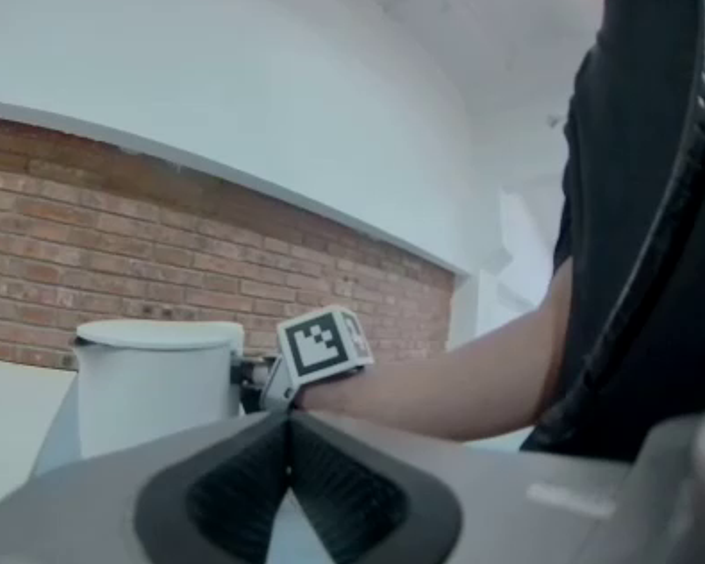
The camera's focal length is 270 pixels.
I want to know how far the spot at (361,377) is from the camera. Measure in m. Approximately 0.254 metres
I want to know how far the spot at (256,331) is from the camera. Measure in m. Approximately 0.882 metres
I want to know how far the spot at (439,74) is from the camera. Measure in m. Approximately 1.935 metres
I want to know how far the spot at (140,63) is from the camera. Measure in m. Approximately 0.467 metres
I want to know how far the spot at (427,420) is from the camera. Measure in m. Approximately 0.236 metres
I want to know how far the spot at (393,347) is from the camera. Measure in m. Approximately 1.481 metres
